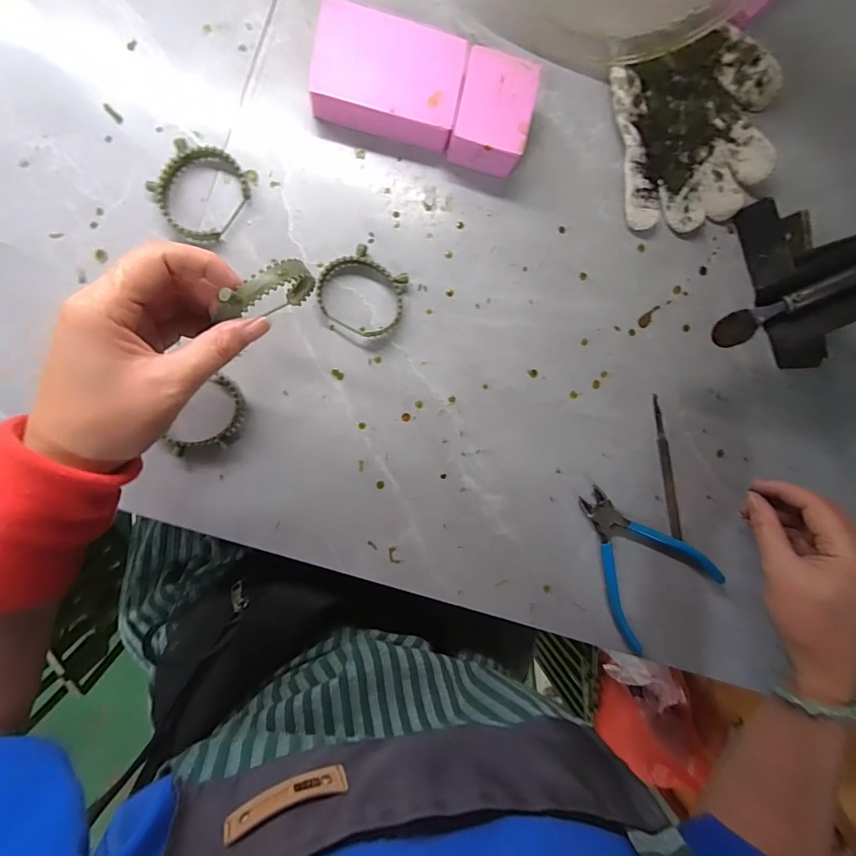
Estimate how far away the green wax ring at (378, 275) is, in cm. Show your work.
Edges: (322, 268), (399, 323)
Physical size ≈ 7.5 cm
Size in the image = √((399 − 322)² + (323 − 268)²) = 95 px
Focal length ≈ 450 px
Distance = focal length × physical size ÷ size in the image = 450 × 7.5 ÷ 95 = 35.5 cm
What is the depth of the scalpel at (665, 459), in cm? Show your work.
Edges: (654, 394), (677, 538)
Physical size ≈ 13.1 cm
Size in the image = √((677 − 654)² + (538 − 394)²) = 146 px
Distance = focal length × physical size ÷ size in the image = 450 × 13.1 ÷ 146 = 40.4 cm
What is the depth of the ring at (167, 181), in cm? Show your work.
Edges: (228, 153), (171, 230)
Physical size ≈ 7.2 cm
Size in the image = √((228 − 171)² + (230 − 153)²) = 96 px
Distance = focal length × physical size ÷ size in the image = 450 × 7.2 ÷ 96 = 33.8 cm
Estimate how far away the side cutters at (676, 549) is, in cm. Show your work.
Edges: (593, 486), (645, 656)
Physical size ≈ 15.7 cm
Size in the image = √((645 − 593)² + (656 − 486)²) = 178 px
Distance = focal length × physical size ÷ size in the image = 450 × 15.7 ÷ 178 = 39.7 cm
